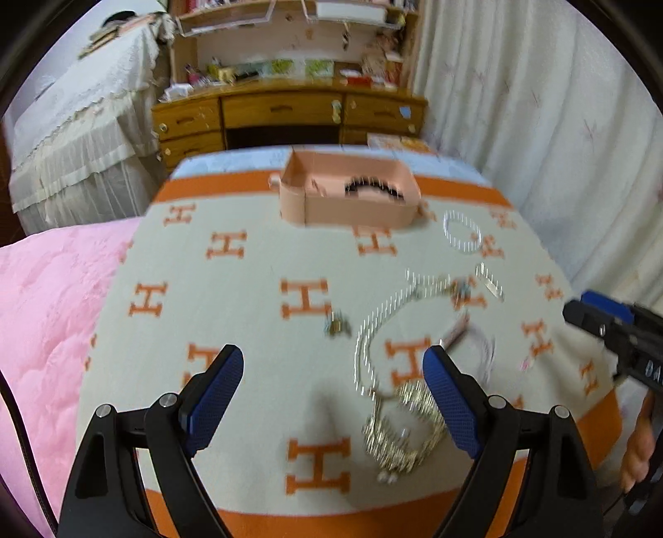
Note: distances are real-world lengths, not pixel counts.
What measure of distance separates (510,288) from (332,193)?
278 mm

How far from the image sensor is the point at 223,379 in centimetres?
8.9

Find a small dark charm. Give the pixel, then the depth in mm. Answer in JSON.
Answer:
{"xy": [338, 327], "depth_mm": 220}

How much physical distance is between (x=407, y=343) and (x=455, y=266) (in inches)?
4.98

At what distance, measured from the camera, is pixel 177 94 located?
0.747 meters

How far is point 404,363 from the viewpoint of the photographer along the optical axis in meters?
0.203

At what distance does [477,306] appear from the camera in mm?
244

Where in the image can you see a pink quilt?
(46, 315)

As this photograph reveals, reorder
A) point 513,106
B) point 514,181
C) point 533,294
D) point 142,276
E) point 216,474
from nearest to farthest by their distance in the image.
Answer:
point 216,474
point 142,276
point 533,294
point 513,106
point 514,181

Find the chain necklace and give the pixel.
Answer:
(366, 343)

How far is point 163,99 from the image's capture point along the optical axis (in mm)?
732

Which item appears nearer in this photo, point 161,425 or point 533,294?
point 161,425

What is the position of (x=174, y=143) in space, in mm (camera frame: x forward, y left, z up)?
(862, 694, 613)

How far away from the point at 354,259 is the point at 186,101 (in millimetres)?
1039

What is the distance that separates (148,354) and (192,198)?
0.253m

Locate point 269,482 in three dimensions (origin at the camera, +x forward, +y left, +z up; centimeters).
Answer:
(13.7, 4.3, -14.4)

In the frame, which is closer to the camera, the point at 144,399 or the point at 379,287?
the point at 144,399

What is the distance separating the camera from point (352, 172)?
376 mm

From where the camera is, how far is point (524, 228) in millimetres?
360

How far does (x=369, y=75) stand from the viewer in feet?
3.316
